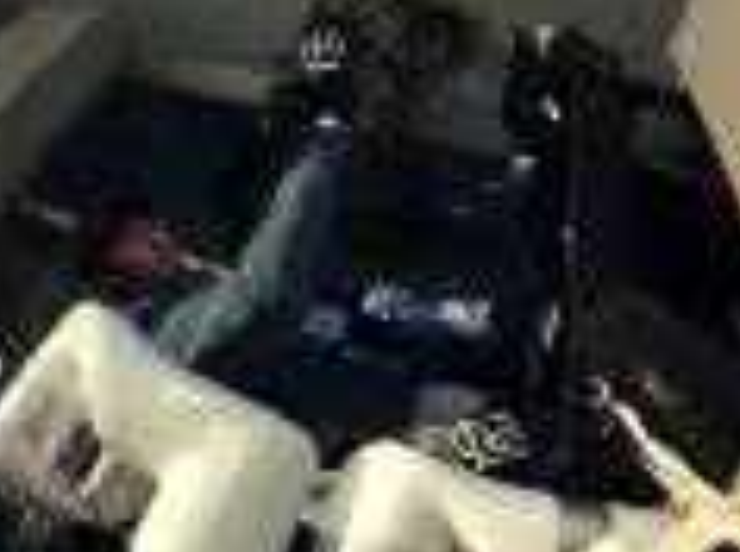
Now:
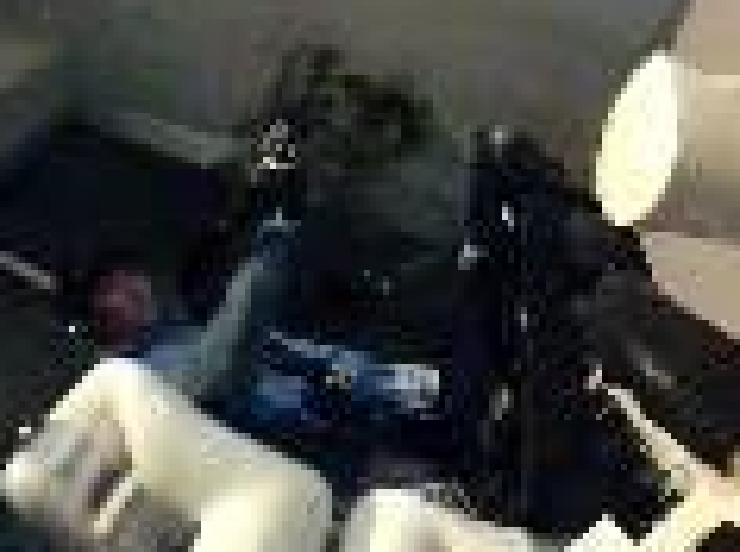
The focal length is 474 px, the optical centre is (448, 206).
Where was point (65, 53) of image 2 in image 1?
[105, 15]
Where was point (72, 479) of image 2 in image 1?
[39, 438]
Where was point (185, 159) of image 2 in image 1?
[236, 101]
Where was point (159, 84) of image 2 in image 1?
[203, 29]
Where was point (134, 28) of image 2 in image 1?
out of view
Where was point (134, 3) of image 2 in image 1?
out of view
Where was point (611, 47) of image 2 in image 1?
out of view
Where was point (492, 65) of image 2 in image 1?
out of view
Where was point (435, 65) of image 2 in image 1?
out of view
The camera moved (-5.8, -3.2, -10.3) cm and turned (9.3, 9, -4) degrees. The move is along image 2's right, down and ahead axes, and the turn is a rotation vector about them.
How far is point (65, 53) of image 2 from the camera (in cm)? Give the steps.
In image 1: (105, 15)
Lens distortion: too large to triangulate
Estimated depth ≈ 249.6 cm
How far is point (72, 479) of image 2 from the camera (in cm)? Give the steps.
In image 1: (39, 438)
Lens distortion: too large to triangulate
Estimated depth ≈ 28.4 cm
